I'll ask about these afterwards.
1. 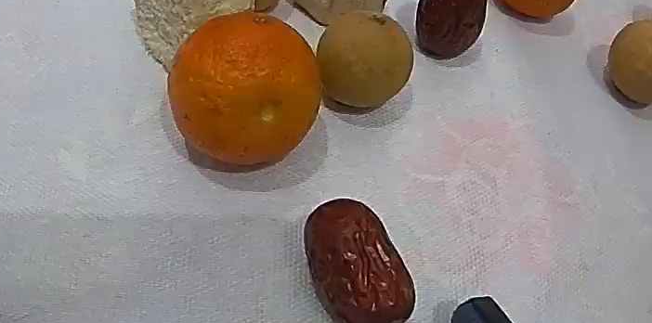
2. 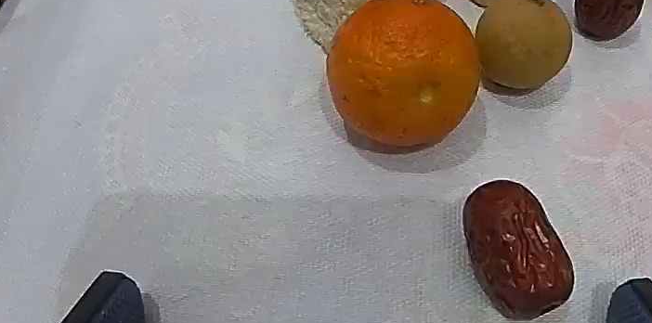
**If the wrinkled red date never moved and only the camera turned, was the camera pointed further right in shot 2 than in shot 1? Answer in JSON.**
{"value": "no"}

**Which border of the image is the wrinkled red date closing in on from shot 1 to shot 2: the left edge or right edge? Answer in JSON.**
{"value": "right edge"}

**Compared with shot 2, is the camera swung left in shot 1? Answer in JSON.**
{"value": "no"}

